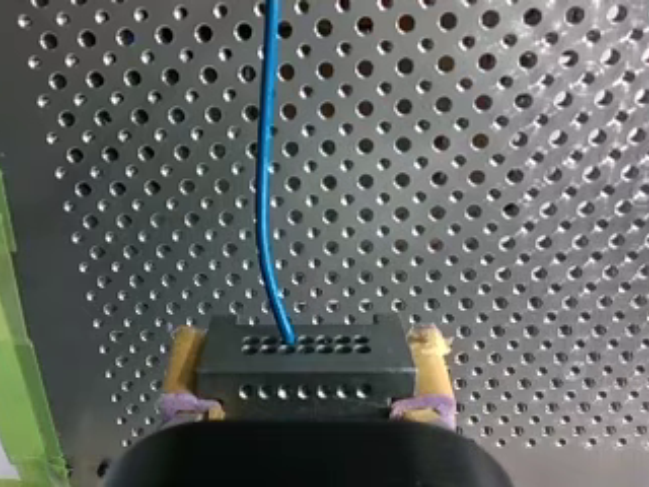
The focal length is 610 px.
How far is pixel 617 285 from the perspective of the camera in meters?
0.34

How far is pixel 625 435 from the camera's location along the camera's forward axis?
1.298 ft

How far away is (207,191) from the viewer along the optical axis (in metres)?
0.33

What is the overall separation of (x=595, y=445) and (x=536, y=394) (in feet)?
0.19

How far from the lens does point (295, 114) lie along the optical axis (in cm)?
31.3

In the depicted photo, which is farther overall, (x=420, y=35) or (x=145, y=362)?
(x=145, y=362)

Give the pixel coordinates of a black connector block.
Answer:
(299, 358)

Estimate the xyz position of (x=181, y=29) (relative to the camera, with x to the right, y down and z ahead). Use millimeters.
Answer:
(-68, -102, 293)

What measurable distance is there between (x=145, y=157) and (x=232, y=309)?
4.00 inches

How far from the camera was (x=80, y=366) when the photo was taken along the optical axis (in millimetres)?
382

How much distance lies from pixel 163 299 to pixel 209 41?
0.15 meters

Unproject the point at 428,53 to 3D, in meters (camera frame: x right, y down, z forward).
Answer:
(0.049, -0.090, 0.295)

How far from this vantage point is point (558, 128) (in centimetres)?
30.9

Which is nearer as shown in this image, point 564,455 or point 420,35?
point 420,35

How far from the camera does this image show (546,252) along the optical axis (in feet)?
1.10

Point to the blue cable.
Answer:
[264, 183]

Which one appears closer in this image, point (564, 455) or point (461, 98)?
point (461, 98)

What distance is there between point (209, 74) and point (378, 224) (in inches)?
4.60

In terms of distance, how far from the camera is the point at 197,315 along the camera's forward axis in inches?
14.20
